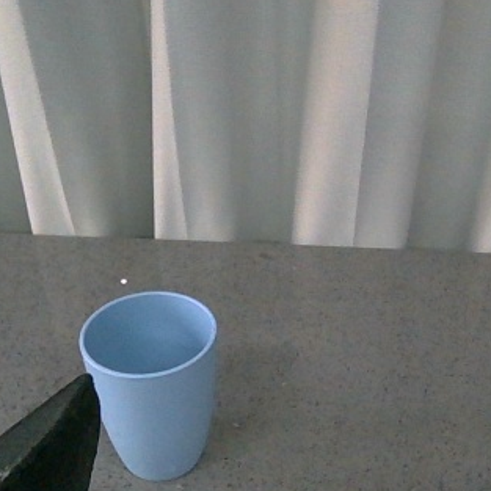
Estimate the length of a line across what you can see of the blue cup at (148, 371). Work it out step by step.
Real span ~ 11.9 cm
Endpoints: (148, 292), (148, 479)
Span in pixels = 479 - 292 = 187 px
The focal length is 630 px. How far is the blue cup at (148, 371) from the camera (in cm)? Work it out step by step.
Distance from the camera = focal length * real span / span in pixels = 630 * 11.9 / 187 = 40.1 cm
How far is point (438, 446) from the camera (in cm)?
43.8
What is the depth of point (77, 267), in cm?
62.8
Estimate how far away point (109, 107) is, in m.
0.62
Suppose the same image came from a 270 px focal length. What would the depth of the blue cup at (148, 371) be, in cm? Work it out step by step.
Distance from the camera = focal length * real span / span in pixels = 270 * 11.9 / 187 = 17.2 cm
